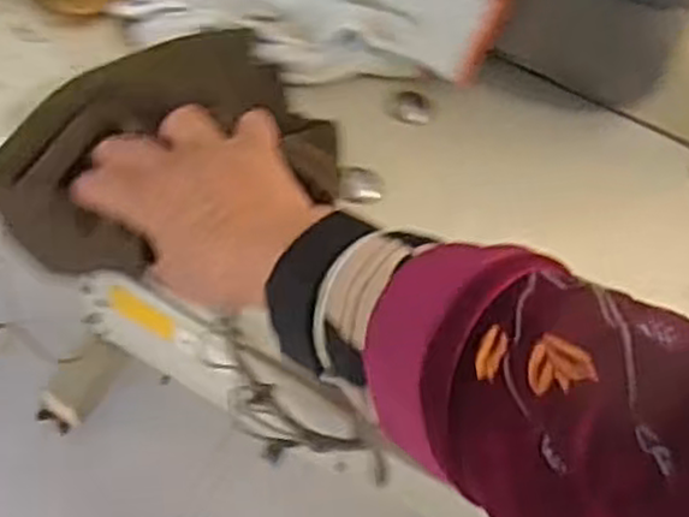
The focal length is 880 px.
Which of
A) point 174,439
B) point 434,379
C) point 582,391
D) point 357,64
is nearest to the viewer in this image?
point 582,391

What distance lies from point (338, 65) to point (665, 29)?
0.738ft

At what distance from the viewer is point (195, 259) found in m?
0.384

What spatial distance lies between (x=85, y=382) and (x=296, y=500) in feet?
1.017

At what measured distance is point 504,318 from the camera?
0.277 m

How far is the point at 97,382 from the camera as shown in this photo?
43.06 inches

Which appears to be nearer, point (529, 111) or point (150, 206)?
point (150, 206)

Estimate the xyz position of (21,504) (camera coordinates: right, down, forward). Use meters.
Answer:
(-0.426, 0.323, 1.170)

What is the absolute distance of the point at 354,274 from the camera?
0.320m

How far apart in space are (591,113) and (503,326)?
30.7 centimetres

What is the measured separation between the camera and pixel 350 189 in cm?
49.6

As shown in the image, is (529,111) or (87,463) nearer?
(529,111)

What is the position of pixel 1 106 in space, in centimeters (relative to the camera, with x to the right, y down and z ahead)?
(-19.3, -8.6, 49.4)

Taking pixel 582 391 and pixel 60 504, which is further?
pixel 60 504

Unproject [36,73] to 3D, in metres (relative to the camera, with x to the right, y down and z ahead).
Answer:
(-0.178, -0.107, 0.507)

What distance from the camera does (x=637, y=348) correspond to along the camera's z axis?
24.3 centimetres

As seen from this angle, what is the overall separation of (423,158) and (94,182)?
18.7 cm

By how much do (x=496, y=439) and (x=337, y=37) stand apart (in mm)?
319

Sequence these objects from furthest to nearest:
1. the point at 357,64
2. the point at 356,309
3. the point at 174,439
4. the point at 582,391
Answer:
1. the point at 174,439
2. the point at 357,64
3. the point at 356,309
4. the point at 582,391

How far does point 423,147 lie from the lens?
0.515 meters

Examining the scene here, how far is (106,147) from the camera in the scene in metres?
0.458

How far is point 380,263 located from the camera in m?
0.318

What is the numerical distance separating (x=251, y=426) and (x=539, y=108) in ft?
1.008
